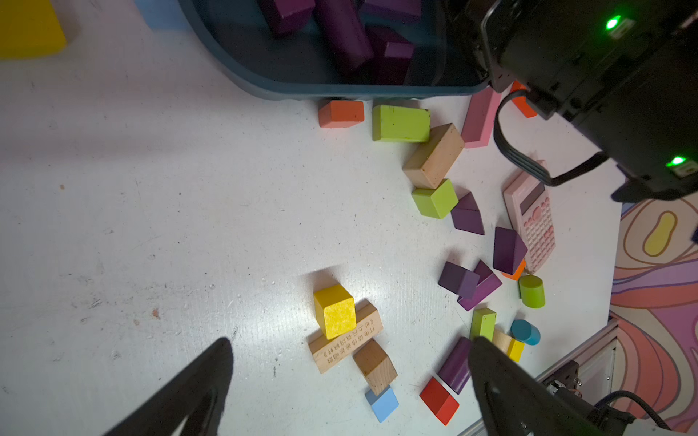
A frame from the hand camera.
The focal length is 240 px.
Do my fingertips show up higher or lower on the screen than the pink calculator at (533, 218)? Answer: lower
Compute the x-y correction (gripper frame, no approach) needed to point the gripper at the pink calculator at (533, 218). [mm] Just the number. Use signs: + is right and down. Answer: 263, 75
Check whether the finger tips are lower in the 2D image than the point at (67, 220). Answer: yes
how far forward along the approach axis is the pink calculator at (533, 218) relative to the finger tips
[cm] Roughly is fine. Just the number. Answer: 25
